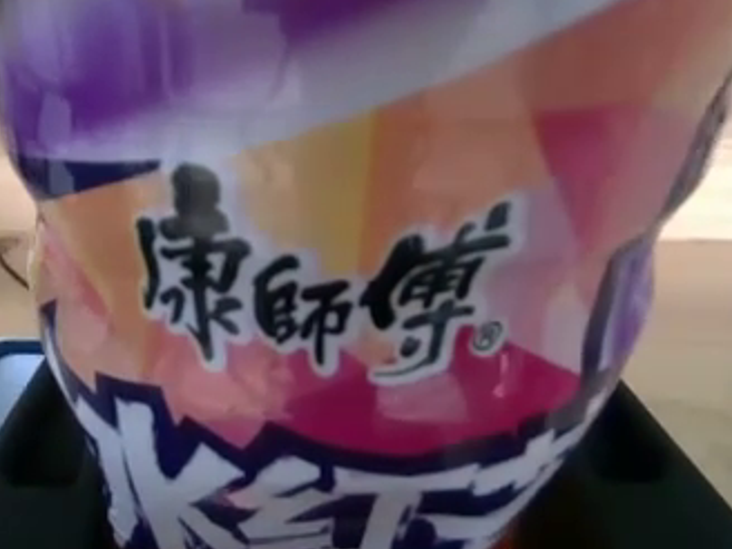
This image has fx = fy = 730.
If I'm looking through this camera, how far away is the spot at pixel (701, 353) in millimeters?
496
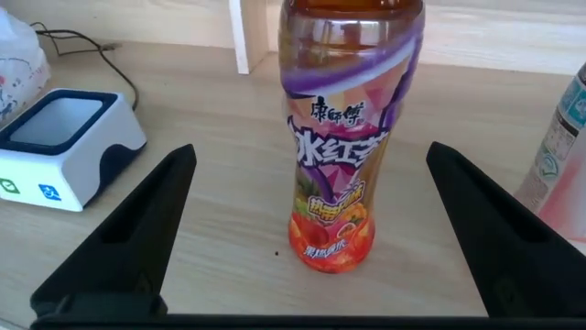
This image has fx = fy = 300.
If I'm looking through this camera, how far away is the spot at pixel (236, 75) in millimeters?
482
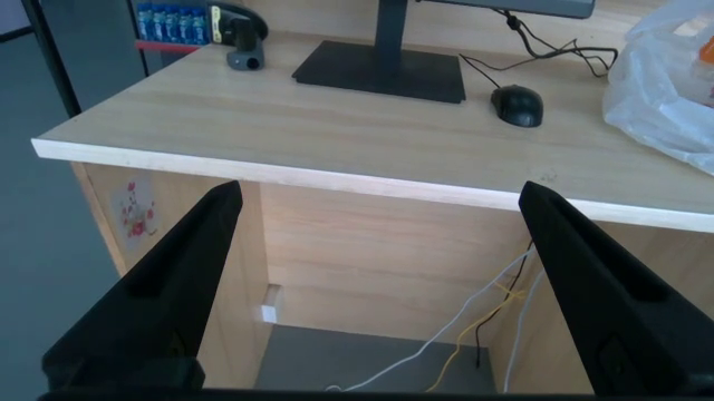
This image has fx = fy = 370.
If I'm looking through this camera, how far away is the spot at pixel (424, 129) in millimeters?
402
